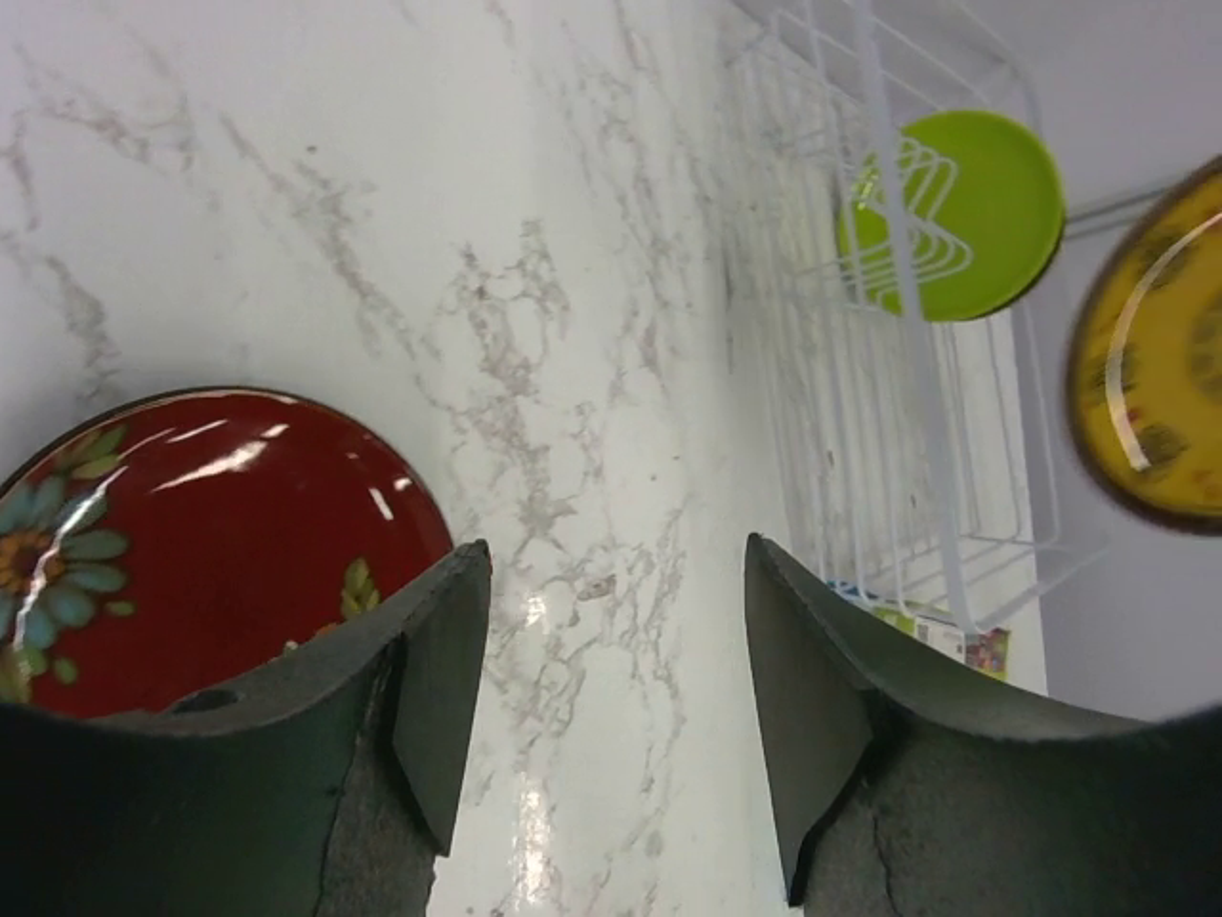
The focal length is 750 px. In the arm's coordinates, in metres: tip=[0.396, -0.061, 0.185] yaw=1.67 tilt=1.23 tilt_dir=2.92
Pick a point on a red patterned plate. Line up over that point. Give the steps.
Red patterned plate: at (191, 545)
Spot straight below the gripper: (311, 591)
Offset right in the picture ~ -0.041 m
Offset up in the picture ~ 0.013 m
Picture right, in the arm's axes = (cos(yaw), sin(yaw)) = (cos(1.67), sin(1.67)) = (-0.099, 0.995)
Picture up, in the arm's axes = (-sin(yaw), cos(yaw)) = (-0.995, -0.099)
Move = offset right * picture right + offset up * picture up = -0.041 * (-0.099, 0.995) + 0.013 * (-0.995, -0.099) = (-0.009, -0.042) m
Goal = tip + move = (0.396, -0.061) + (-0.009, -0.042) = (0.387, -0.103) m
Distance to move = sqrt((-0.009)**2 + (-0.042)**2) = 0.043 m
Lined up before the move (within 0.02 m)? 0.043 >= 0.02, so no
